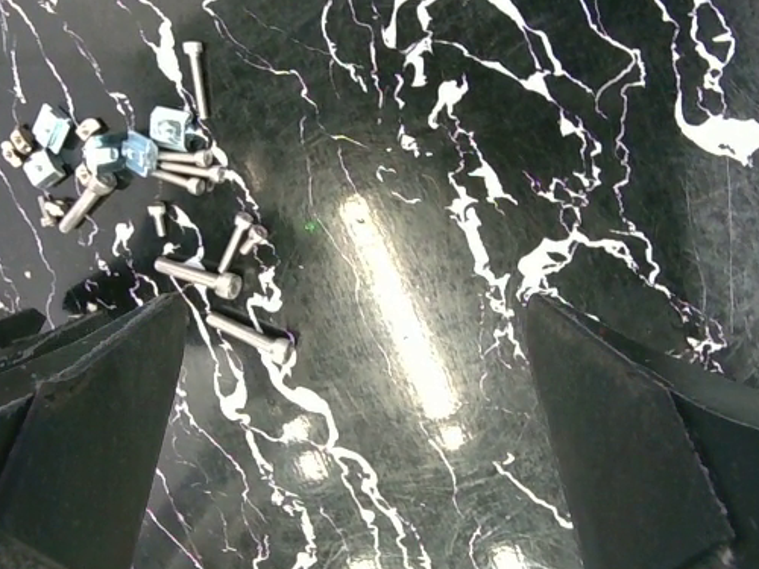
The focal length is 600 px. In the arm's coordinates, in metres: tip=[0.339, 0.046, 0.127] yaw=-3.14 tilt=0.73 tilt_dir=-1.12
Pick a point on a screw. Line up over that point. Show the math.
Screw: at (226, 284)
Going straight down, the gripper lands at: (453, 220)
Error right in the image ~ -0.109 m
Error up in the image ~ -0.038 m
Image right, in the arm's axes = (cos(yaw), sin(yaw)) = (cos(-3.14), sin(-3.14)) = (-1.000, -0.002)
Image up, in the arm's axes = (-sin(yaw), cos(yaw)) = (0.002, -1.000)
Move = error right * image right + error up * image up = -0.109 * (-1.000, -0.002) + (-0.038) * (0.002, -1.000) = (0.109, 0.038) m
New position = tip + move = (0.339, 0.046) + (0.109, 0.038) = (0.448, 0.084) m
Distance to move = sqrt(0.109**2 + 0.038**2) = 0.115 m
Lined up already (within 0.02 m)? 0.115 >= 0.02, so no
